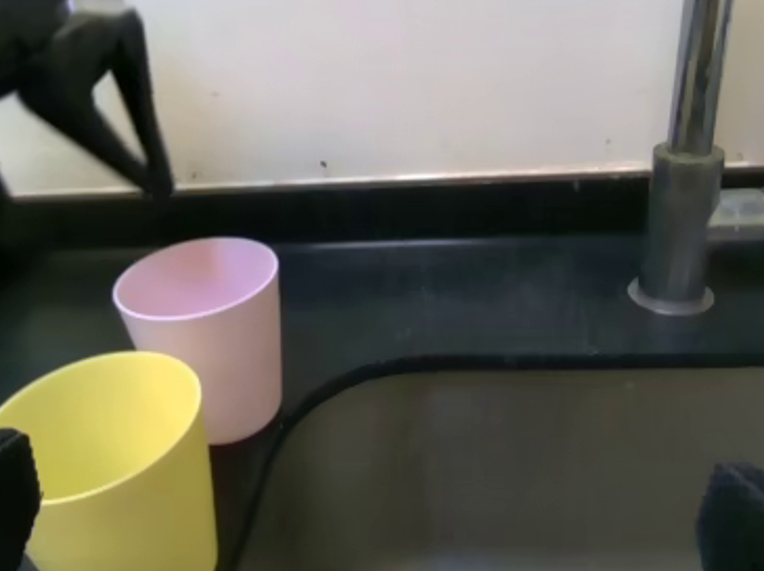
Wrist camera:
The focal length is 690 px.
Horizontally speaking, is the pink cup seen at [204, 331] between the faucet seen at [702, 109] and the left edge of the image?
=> yes
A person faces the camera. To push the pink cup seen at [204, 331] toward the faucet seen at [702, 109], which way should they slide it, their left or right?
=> left
